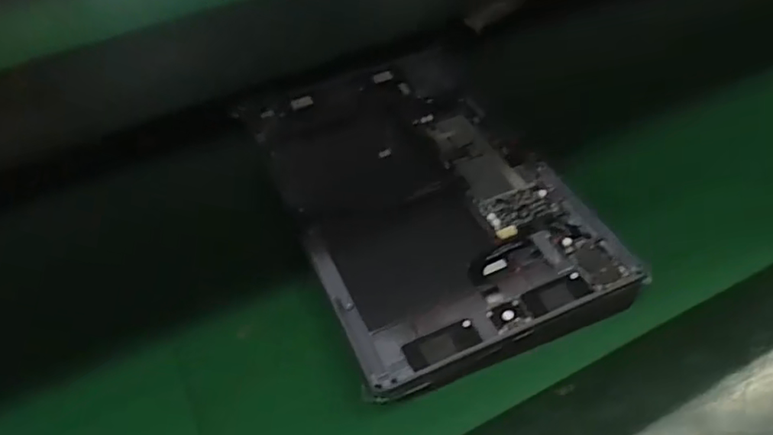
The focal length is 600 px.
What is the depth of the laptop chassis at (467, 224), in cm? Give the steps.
Opposite edges: (376, 64), (512, 357)
Physical span ≈ 21.4 cm
Apparent span = √((512 − 376)² + (357 − 64)²) = 323 px
Depth = focal length × physical span / apparent span = 600 × 21.4 / 323 = 39.8 cm
